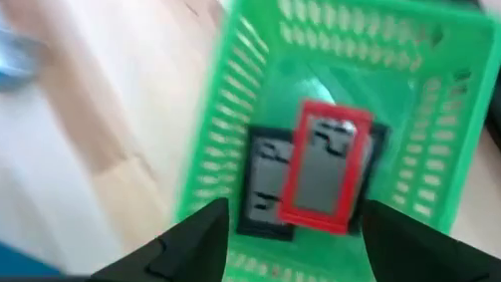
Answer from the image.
(1) Toward the basket at (395, 55) in the image: is the small red rectangle moved up or down?
Solution: up
(2) At a 0.01 meters opening, is the small red rectangle narrow enough for the gripper fingers?
Solution: no
